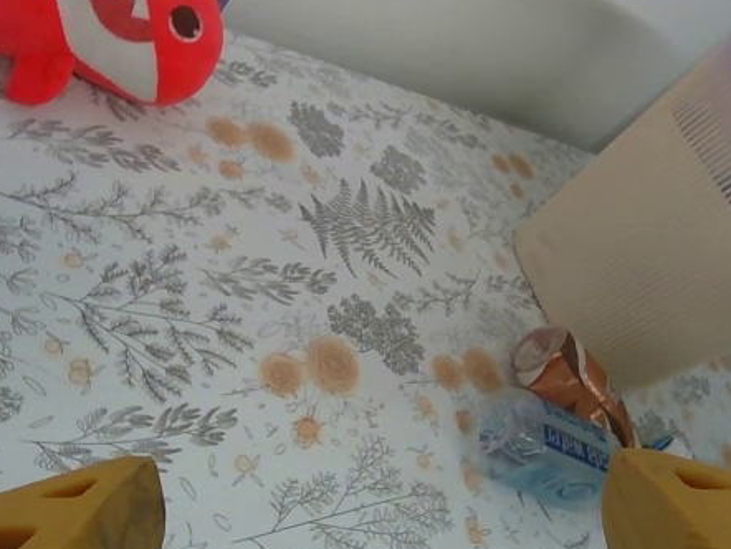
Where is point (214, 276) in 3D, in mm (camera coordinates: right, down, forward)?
(-97, 1, 421)

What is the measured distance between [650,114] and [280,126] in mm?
322

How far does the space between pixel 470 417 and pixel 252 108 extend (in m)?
0.301

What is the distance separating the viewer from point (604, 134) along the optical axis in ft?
3.269

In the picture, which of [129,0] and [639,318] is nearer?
[129,0]

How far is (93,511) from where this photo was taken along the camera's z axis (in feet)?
0.249

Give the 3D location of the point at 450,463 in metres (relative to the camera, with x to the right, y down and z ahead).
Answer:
(0.059, 0.131, 0.457)

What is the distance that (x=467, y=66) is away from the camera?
2.547 ft

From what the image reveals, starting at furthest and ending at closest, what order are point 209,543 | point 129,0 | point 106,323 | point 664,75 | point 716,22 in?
point 664,75 → point 716,22 → point 129,0 → point 106,323 → point 209,543

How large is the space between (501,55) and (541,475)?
520 mm

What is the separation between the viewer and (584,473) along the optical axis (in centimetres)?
45.2

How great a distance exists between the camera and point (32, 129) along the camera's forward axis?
1.303 ft

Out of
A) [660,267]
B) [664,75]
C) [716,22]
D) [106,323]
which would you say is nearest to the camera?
[106,323]

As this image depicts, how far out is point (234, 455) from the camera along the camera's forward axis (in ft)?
1.203

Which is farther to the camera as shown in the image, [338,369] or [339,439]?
[338,369]

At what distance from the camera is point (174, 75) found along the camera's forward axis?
41.3 cm

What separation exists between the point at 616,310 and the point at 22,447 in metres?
0.466

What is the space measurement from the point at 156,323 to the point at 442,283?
0.261 m

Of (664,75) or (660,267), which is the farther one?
(664,75)

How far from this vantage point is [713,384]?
30.24 inches

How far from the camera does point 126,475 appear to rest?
0.280 ft

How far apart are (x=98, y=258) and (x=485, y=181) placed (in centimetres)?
44.0

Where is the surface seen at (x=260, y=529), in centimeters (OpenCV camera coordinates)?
(-5.6, 13.6, 35.4)
